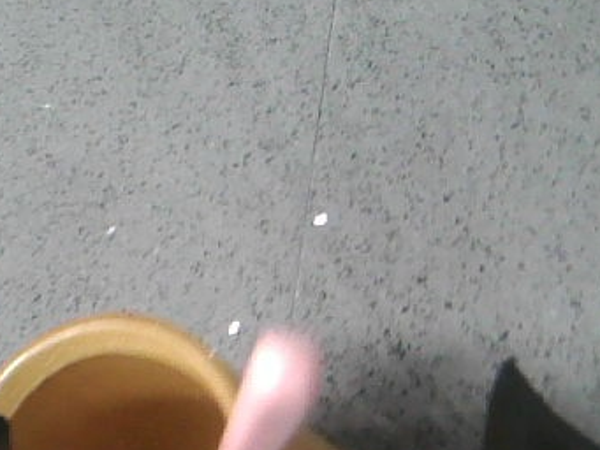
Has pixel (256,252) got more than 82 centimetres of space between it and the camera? no
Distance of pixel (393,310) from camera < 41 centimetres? yes
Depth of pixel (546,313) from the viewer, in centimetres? ~30.2 centimetres
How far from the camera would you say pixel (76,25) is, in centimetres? ~46.3 centimetres
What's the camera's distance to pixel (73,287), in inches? ~15.0 inches
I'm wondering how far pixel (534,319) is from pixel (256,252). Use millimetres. ~111 millimetres
